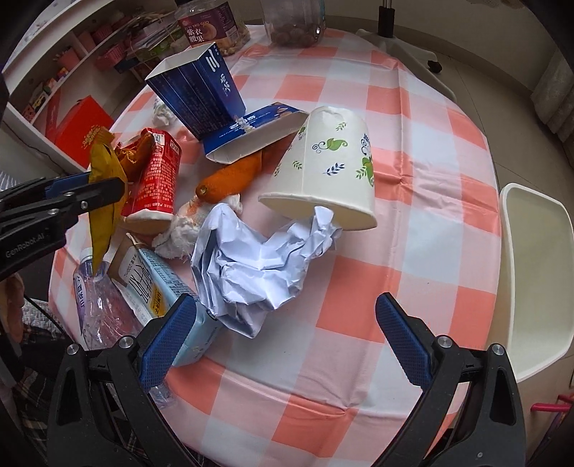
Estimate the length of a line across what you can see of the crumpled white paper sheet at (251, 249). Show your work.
Actual size ≈ 6.4 cm
Opposite edges: (206, 218), (303, 285)
Apparent size = √((303 − 206)² + (285 − 218)²) = 118 px
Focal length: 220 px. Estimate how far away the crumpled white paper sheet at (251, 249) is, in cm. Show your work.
Depth = focal length × actual size / apparent size = 220 × 6.4 / 118 = 11.9 cm
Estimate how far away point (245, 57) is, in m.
0.276
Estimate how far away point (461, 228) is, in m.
0.152
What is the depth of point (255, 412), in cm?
13.3
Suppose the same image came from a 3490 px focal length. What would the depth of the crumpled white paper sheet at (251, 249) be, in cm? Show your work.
Depth = focal length × actual size / apparent size = 3490 × 6.4 / 118 = 189.3 cm
